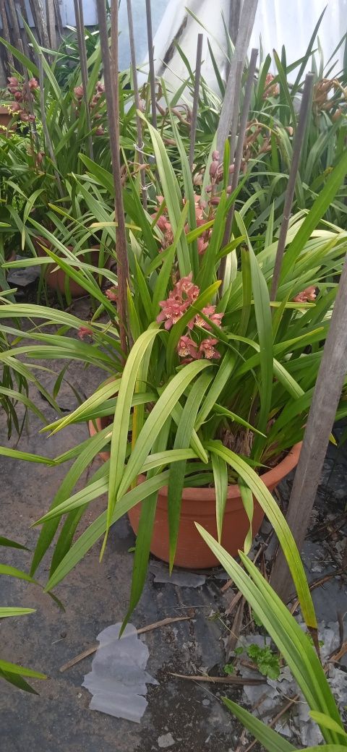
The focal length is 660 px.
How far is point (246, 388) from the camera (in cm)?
129.1
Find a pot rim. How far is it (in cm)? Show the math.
Position in the image: (232, 489)
Endpoints: (100, 454), (285, 476)
Span in the image = sqrt((285 - 100)**2 + (476 - 454)**2) = 186 px
True span ~ 35.9 cm
Depth = focal length * true span / span in the image = 660 * 35.9 / 186 = 127.4 cm
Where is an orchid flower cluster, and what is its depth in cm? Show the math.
Position in the image: (177, 312)
Endpoints: (176, 283), (203, 357)
Span in the image = sqrt((203 - 176)**2 + (357 - 283)**2) = 79 px
True span ~ 13.5 cm
Depth = focal length * true span / span in the image = 660 * 13.5 / 79 = 112.8 cm
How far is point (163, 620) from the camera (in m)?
1.36
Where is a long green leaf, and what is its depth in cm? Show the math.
Position in the image: (275, 523)
Endpoints: (215, 440), (316, 625)
Span in the image = sqrt((316 - 215)**2 + (625 - 440)**2) = 211 px
True span ~ 32.9 cm
Depth = focal length * true span / span in the image = 660 * 32.9 / 211 = 102.9 cm
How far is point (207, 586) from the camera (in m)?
1.43
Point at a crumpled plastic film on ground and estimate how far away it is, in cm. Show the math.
Position in the image: (119, 674)
Endpoints: (119, 622), (119, 717)
Span in the image = 717 - 622 = 95 px
True span ~ 18.2 cm
Depth = focal length * true span / span in the image = 660 * 18.2 / 95 = 126.4 cm
